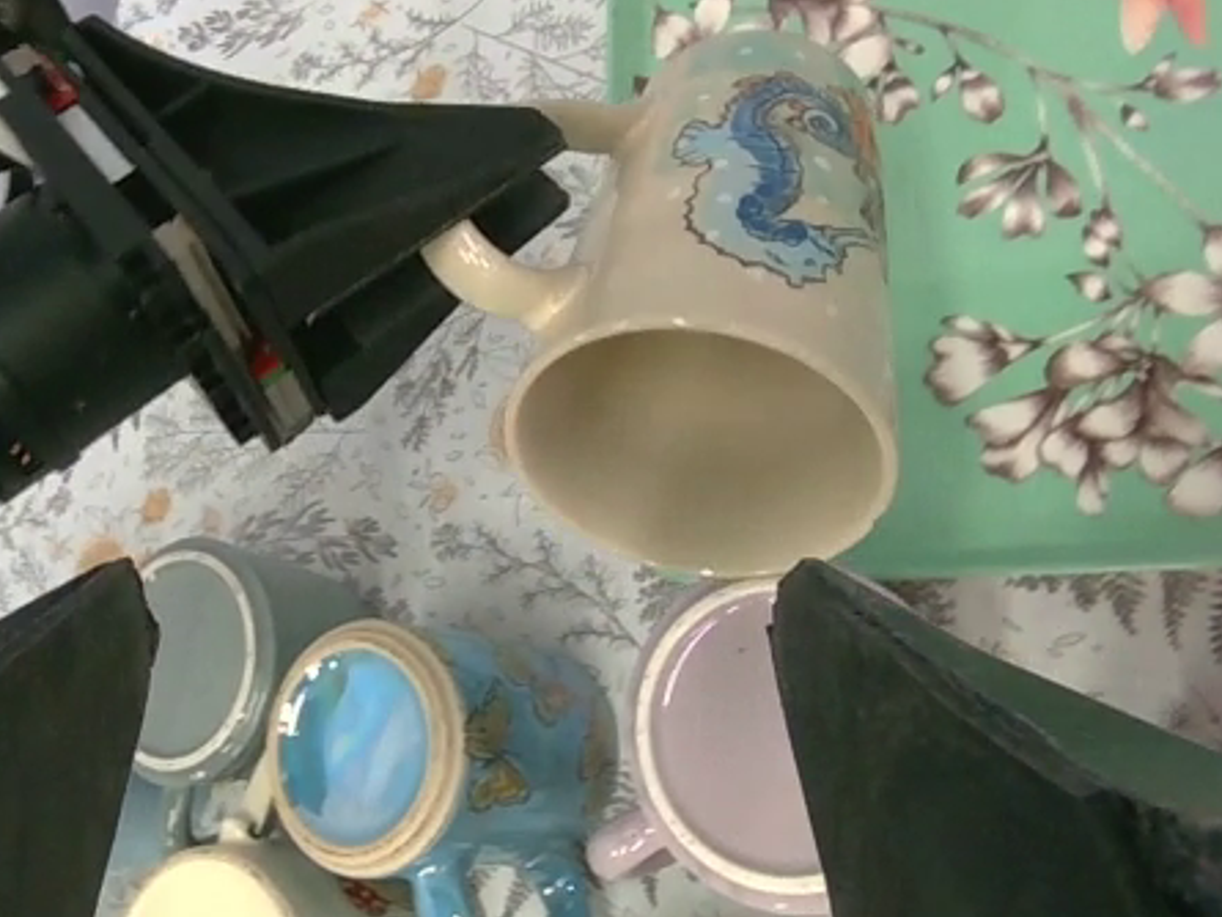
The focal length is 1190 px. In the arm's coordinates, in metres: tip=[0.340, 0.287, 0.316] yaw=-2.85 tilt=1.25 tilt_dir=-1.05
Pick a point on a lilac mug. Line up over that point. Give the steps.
Lilac mug: at (715, 819)
Where the gripper would land: (985, 722)
Gap right in the image ≈ -0.063 m
Gap up in the image ≈ -0.029 m
Image right, in the arm's axes = (cos(yaw), sin(yaw)) = (cos(-2.85), sin(-2.85)) = (-0.958, -0.287)
Image up, in the arm's axes = (-sin(yaw), cos(yaw)) = (0.287, -0.958)
Move = gap right × image right + gap up × image up = -0.063 × (-0.958, -0.287) + (-0.029) × (0.287, -0.958) = (0.052, 0.046) m
New position = tip + move = (0.340, 0.287) + (0.052, 0.046) = (0.392, 0.333) m
Distance to move = √(0.052² + 0.046²) = 0.069 m
Lined up already (within 0.02 m)? 0.069 ≥ 0.02, so no
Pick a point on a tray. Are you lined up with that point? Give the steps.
Tray: at (1209, 1)
Where the gripper would land: (985, 722)
Gap right in the image ≈ 0.104 m
Gap up in the image ≈ 0.234 m
Image right, in the arm's axes = (cos(yaw), sin(yaw)) = (cos(-2.85), sin(-2.85)) = (-0.958, -0.287)
Image up, in the arm's axes = (-sin(yaw), cos(yaw)) = (0.287, -0.958)
Move = gap right × image right + gap up × image up = 0.104 × (-0.958, -0.287) + 0.234 × (0.287, -0.958) = (-0.032, -0.254) m
New position = tip + move = (0.340, 0.287) + (-0.032, -0.254) = (0.308, 0.033) m
Distance to move = √((-0.032)² + (-0.254)²) = 0.256 m
Lined up (within 0.02 m)? 0.256 ≥ 0.02, so no
